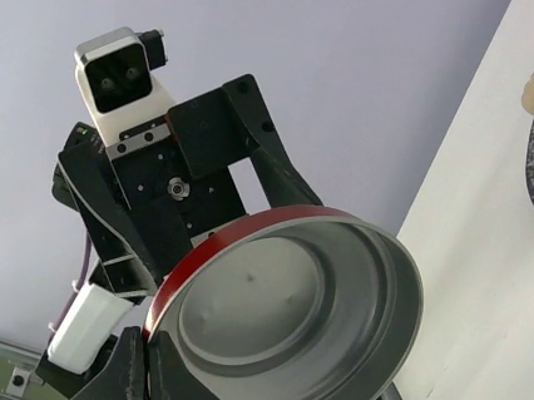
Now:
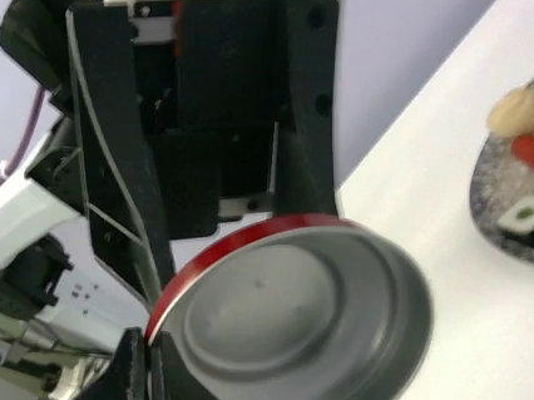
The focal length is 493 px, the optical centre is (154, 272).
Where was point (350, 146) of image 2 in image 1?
[412, 163]
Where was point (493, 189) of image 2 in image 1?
out of view
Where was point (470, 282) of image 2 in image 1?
out of view
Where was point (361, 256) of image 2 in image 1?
moved
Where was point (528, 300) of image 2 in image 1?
out of view
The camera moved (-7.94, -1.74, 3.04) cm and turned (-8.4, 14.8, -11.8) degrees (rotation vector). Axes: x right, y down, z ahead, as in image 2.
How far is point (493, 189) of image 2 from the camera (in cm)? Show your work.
Match in image 1: out of view, so can't triangulate
Depth ~ 49.2 cm
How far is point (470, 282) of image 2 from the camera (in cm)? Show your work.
Match in image 1: out of view, so can't triangulate
Depth ~ 47.8 cm
